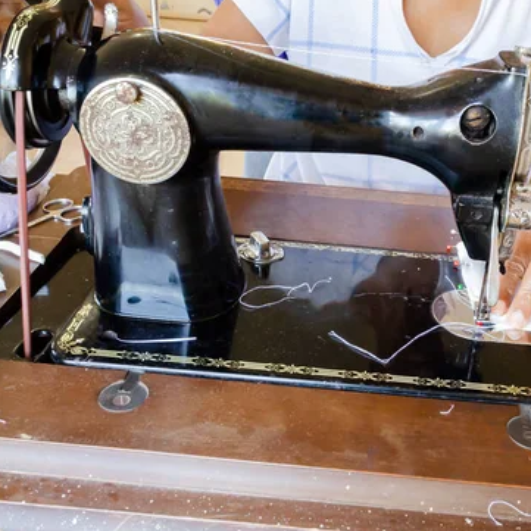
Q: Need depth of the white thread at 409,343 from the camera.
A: around 25.4 inches
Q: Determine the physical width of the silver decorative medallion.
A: around 3.0 inches
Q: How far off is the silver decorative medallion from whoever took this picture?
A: around 23.7 inches
